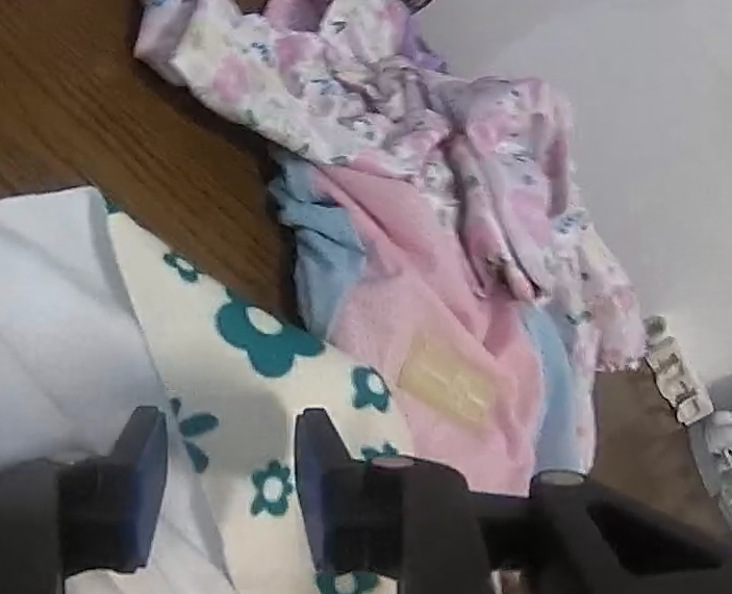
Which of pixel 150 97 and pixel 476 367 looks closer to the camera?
pixel 150 97

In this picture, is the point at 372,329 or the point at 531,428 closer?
the point at 372,329

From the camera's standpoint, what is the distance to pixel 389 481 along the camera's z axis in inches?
4.27

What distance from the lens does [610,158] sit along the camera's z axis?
0.563 meters

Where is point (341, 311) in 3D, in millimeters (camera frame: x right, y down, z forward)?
(-7, 4, 227)

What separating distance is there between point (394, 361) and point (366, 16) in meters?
0.173

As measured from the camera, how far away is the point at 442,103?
1.058ft

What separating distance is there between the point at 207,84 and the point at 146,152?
1.06 inches

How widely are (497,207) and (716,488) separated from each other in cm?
53.5

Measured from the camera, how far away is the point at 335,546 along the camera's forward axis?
0.346 feet

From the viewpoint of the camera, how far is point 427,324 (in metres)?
0.244

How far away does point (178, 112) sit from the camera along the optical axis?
23.6 cm

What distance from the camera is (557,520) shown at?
0.299 feet

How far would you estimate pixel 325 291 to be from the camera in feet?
0.754

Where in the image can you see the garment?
(268, 408)

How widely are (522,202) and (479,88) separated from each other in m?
0.052

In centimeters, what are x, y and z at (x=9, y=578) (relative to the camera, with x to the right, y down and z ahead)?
(-3.5, 2.9, 6.9)

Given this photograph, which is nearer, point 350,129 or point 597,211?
point 350,129
